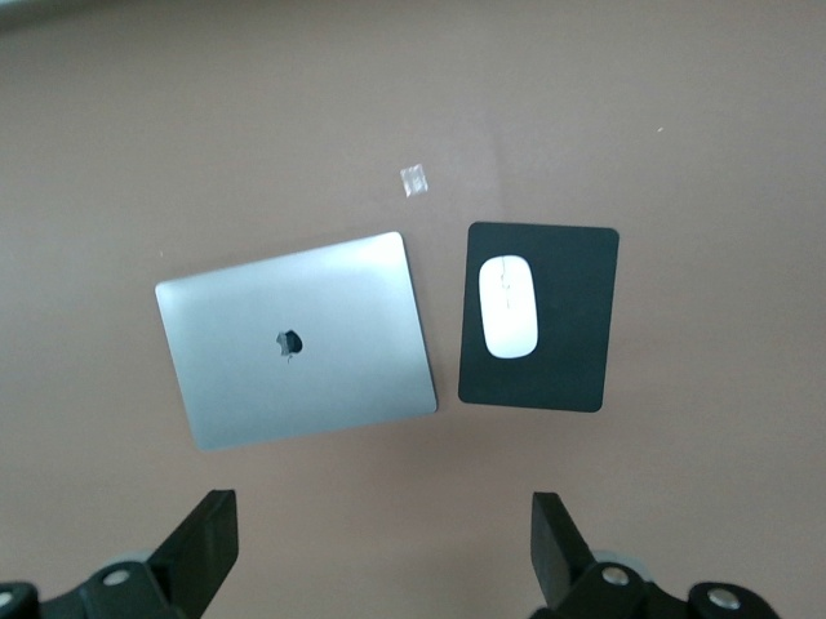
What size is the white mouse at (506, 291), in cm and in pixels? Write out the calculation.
True size: about 11.5 cm
Edges: (503, 255), (513, 358)
Size in pixels = sqrt((513 - 503)^2 + (358 - 255)^2) = 103 px
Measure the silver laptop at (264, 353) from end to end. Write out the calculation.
True size: about 30.0 cm
Edges: (176, 372), (419, 320)
Size in pixels = sqrt((419 - 176)^2 + (372 - 320)^2) = 249 px
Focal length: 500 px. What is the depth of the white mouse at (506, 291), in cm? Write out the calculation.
Depth = focal length * true size / size in pixels = 500 * 11.5 / 103 = 55.8 cm
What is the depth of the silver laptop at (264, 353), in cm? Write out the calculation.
Depth = focal length * true size / size in pixels = 500 * 30.0 / 249 = 60.2 cm
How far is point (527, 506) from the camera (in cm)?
58.4
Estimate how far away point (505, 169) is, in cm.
54.0
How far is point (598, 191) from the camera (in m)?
0.533
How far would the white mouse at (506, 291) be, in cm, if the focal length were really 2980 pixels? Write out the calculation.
Depth = focal length * true size / size in pixels = 2980 * 11.5 / 103 = 332.7 cm
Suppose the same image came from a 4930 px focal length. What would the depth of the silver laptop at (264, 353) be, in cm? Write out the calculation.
Depth = focal length * true size / size in pixels = 4930 * 30.0 / 249 = 594.0 cm
